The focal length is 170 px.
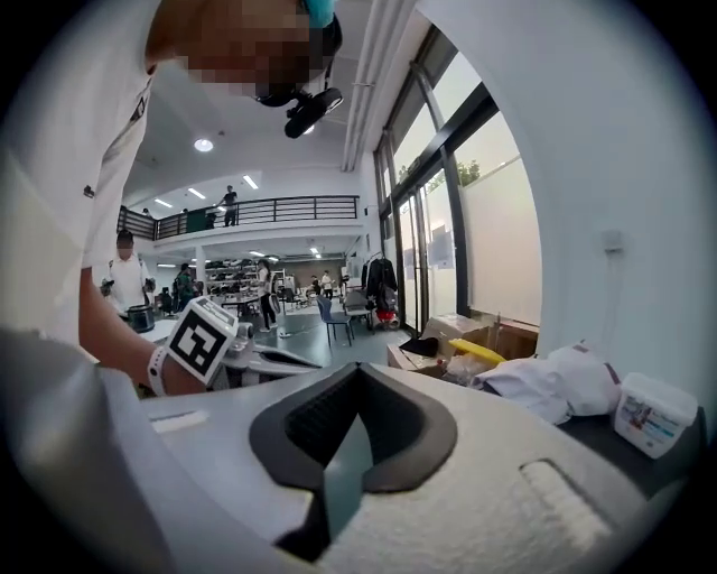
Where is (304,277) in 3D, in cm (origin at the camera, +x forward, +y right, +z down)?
(600.4, -198.4, -19.5)

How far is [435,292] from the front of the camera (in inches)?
81.82

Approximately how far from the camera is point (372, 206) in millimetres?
3916

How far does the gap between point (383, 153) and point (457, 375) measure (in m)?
4.447

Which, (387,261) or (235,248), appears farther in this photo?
(235,248)

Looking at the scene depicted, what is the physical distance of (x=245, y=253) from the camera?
5028 mm

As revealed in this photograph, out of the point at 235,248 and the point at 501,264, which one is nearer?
the point at 501,264

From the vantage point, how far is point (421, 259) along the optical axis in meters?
2.285

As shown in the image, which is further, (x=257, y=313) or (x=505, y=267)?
(x=257, y=313)

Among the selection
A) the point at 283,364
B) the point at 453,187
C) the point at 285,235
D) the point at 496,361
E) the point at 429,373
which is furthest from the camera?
the point at 285,235

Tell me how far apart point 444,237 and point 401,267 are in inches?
48.25

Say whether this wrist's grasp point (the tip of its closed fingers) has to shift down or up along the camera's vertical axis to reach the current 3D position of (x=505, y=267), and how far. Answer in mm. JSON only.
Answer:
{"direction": "up", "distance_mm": 176}

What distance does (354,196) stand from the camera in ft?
15.573

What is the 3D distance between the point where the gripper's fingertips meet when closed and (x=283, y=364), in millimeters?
125

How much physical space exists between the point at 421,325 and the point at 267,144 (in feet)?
19.792

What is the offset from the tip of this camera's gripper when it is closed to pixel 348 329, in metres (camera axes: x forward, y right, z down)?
(2.748, -0.158, 0.745)

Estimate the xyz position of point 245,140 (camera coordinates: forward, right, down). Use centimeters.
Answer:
(352.3, -330.2, -417.1)

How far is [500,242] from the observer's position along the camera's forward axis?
44.23 inches

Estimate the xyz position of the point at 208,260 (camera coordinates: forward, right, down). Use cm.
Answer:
(451.0, -495.5, -73.4)

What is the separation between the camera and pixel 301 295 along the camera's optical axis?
5.694 m

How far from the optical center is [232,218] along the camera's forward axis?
4172 millimetres

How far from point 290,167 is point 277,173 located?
0.469m

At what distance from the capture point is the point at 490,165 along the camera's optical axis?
3.481ft

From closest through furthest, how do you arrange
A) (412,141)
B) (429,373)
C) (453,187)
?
(429,373) < (453,187) < (412,141)

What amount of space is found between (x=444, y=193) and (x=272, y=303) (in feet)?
11.199

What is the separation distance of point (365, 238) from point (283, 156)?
3468 mm

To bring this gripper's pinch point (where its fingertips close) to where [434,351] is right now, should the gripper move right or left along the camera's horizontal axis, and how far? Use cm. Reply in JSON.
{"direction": "right", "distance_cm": 59.8}
